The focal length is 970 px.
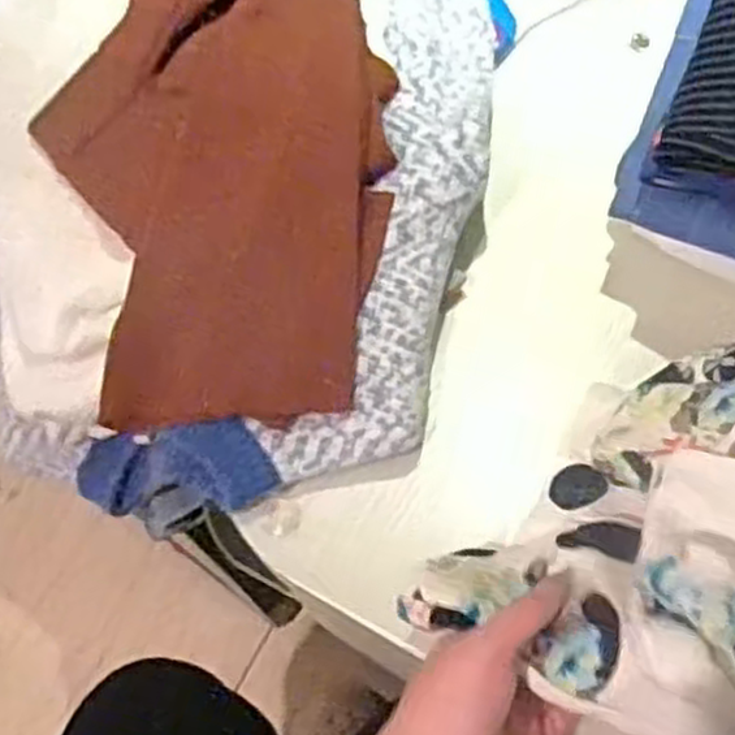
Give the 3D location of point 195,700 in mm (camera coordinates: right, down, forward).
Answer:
(-123, 244, 697)

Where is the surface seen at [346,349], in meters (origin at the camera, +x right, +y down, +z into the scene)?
(-0.009, -0.008, 0.596)

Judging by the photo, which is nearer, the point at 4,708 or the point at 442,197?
the point at 442,197

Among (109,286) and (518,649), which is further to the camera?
(109,286)

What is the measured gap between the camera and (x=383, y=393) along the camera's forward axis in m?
0.587

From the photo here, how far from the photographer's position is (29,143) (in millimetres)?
659

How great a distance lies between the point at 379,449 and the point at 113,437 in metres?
0.187

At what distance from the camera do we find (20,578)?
1193 millimetres

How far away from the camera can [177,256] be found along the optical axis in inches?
24.26

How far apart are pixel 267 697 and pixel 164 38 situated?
735 millimetres

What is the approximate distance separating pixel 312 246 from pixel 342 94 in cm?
9.2

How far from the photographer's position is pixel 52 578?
3.915 feet

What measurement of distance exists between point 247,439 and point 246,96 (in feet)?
0.664

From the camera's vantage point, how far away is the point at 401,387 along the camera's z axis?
588 mm

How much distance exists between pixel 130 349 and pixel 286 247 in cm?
11.1

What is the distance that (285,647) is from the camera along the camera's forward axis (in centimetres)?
110.1

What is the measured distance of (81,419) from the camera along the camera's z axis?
64.4cm

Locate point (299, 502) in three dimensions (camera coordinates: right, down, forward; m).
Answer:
(-0.039, 0.085, 0.592)

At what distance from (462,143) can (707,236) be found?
6.21 inches

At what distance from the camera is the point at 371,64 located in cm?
66.6

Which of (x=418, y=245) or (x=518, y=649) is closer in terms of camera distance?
(x=518, y=649)

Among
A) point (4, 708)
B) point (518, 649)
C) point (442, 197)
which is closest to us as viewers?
point (518, 649)

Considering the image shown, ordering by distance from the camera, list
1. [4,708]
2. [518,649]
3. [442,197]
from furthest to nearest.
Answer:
1. [4,708]
2. [442,197]
3. [518,649]
